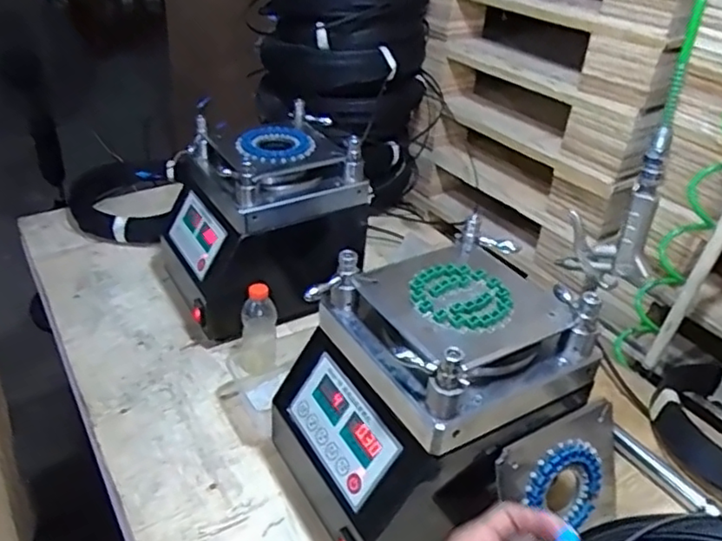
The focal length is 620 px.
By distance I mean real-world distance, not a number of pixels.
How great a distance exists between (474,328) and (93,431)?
0.531m

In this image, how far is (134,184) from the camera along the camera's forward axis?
1378 mm

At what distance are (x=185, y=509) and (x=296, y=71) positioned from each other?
0.892m

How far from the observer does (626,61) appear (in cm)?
101.0

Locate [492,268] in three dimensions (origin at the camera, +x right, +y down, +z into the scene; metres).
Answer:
(0.159, -0.003, 0.764)

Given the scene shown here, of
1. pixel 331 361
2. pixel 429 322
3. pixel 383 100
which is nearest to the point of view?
pixel 429 322

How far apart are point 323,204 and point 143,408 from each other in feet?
1.305

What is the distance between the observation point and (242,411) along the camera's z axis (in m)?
0.871

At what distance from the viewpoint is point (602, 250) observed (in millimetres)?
679

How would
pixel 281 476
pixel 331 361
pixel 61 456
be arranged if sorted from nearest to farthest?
1. pixel 331 361
2. pixel 281 476
3. pixel 61 456

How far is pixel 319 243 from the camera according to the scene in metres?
1.034

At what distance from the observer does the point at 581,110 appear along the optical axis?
109.5 centimetres

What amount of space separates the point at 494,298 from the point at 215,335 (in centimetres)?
49.5

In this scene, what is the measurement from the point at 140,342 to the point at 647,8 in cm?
93.0

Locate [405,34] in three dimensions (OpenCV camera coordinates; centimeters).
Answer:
(9.0, -48.5, 127.8)

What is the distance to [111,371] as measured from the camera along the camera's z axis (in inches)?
35.53

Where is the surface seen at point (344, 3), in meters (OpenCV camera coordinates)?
(-0.031, -0.479, 1.111)

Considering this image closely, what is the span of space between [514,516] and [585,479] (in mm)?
337

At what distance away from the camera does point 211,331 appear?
973 mm

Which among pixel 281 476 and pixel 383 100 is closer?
pixel 281 476

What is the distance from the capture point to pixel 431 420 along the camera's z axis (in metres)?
0.571

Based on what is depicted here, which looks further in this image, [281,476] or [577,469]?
[281,476]
